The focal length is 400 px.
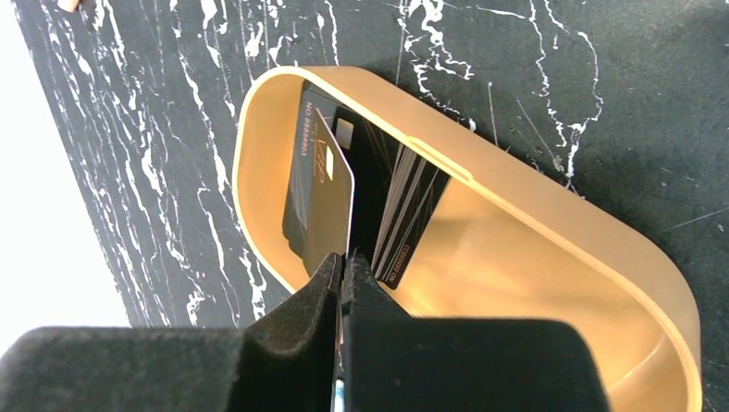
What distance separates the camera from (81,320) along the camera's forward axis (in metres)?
0.587

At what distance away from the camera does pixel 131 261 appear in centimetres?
48.7

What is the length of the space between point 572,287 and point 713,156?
6.0cm

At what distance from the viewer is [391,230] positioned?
17.6cm

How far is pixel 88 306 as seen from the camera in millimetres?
593

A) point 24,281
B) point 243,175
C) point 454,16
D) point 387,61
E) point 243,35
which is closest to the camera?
point 454,16

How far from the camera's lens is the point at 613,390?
0.144 m

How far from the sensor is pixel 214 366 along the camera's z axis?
3.1 centimetres

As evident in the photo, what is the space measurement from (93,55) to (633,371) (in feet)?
1.548

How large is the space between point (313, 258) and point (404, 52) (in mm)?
99

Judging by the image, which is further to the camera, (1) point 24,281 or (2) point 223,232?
(1) point 24,281

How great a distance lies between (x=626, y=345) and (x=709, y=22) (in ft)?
0.338

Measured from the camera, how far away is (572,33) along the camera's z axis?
128mm

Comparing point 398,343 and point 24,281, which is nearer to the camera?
point 398,343

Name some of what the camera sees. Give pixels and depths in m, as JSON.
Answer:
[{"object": "golden oval tin", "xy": [546, 202], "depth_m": 0.117}, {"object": "credit card", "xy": [328, 187], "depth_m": 0.159}]

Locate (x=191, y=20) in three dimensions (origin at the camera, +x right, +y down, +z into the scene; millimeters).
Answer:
(-112, -120, 261)

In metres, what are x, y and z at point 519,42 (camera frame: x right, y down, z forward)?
(0.053, -0.057, 0.138)

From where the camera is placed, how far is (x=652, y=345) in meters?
0.132
